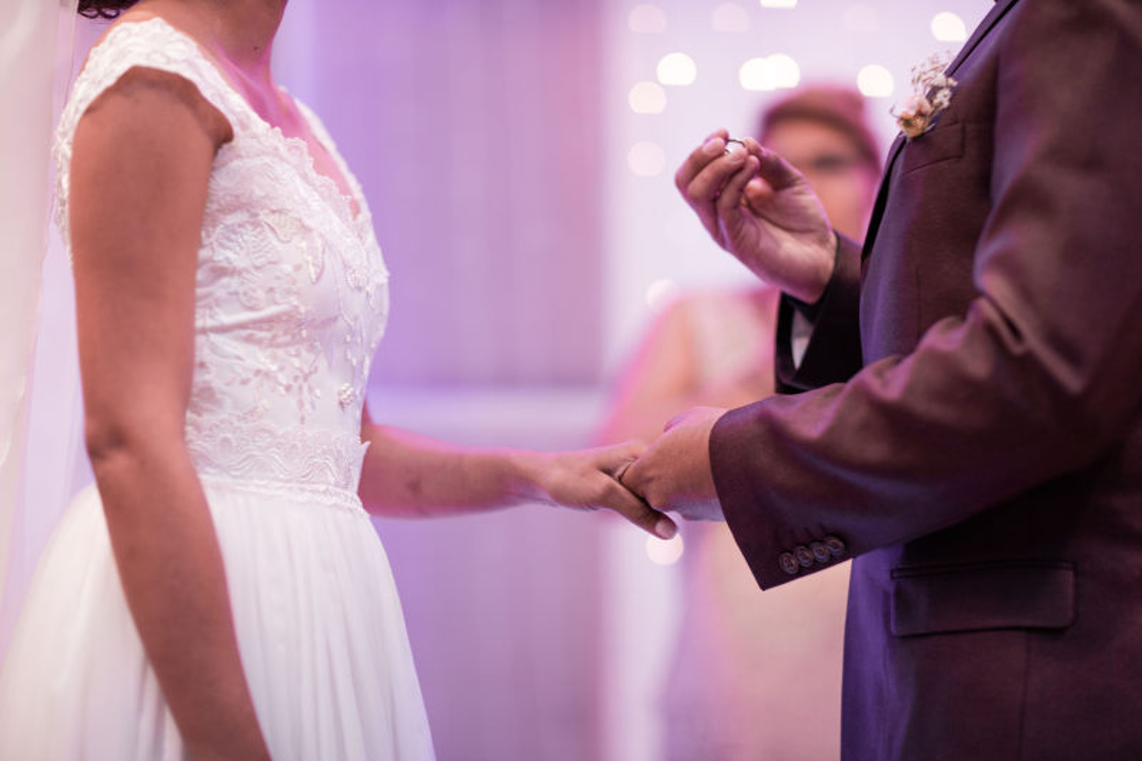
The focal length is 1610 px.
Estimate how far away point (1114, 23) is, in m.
1.213
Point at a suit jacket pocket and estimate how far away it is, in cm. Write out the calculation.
Pixel: (982, 597)
Edge pixels: (892, 601), (1074, 591)
Size in the image = sqrt((1074 - 892)**2 + (601 - 591)**2) = 182 px
Physical size ~ 14.3 cm
Distance = focal length * physical size / size in the image = 1610 * 14.3 / 182 = 126.5 cm
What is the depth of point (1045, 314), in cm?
121.4
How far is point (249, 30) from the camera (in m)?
1.435
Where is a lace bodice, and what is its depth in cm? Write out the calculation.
Pixel: (261, 280)
Edge pixels: (159, 19), (334, 486)
Size in the image = sqrt((334 - 159)**2 + (486 - 19)**2) = 499 px
Physical size ~ 41.8 cm
Distance = focal length * physical size / size in the image = 1610 * 41.8 / 499 = 134.9 cm
